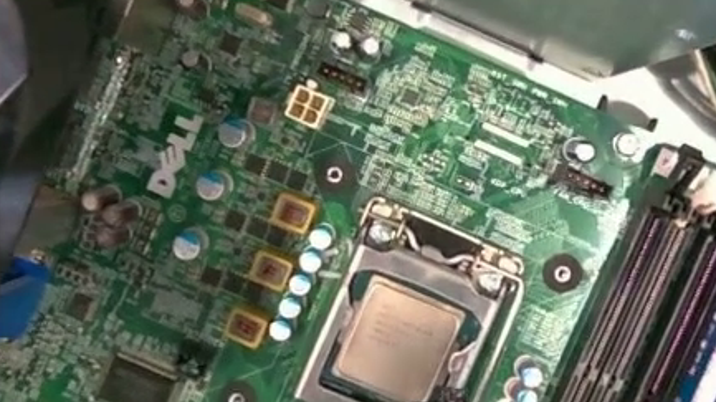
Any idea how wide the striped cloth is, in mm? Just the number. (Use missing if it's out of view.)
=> missing
How far is the cpu from where the picture was taken, in mm? Just the number. (Use missing if it's out of view.)
=> 194
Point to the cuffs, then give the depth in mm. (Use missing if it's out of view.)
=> missing
Point to the green motherboard. (Use missing if it's out of view.)
=> (419, 123)
